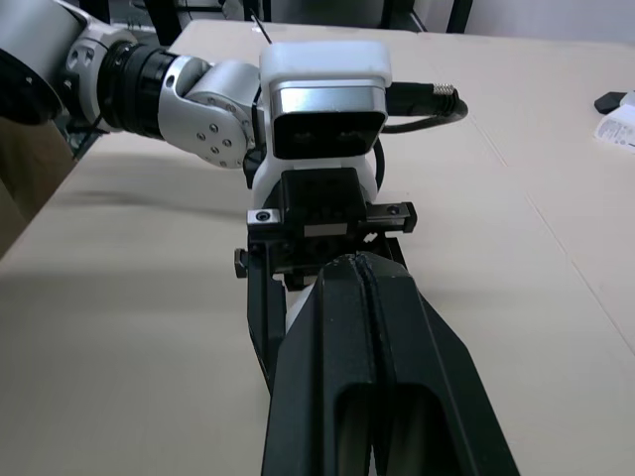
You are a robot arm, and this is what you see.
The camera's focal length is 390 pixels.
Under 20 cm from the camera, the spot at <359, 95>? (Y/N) Y
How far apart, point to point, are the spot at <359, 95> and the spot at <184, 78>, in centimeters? approx. 14.9 cm
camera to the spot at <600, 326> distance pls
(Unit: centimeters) approx. 23.6 cm
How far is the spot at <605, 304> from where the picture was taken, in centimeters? approx. 24.7 cm
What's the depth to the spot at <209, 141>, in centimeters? approx. 23.9 cm
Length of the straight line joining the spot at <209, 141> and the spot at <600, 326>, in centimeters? approx. 26.7 cm
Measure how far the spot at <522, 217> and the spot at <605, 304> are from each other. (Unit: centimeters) approx. 8.7 cm
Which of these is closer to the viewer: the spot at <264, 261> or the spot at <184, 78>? the spot at <264, 261>
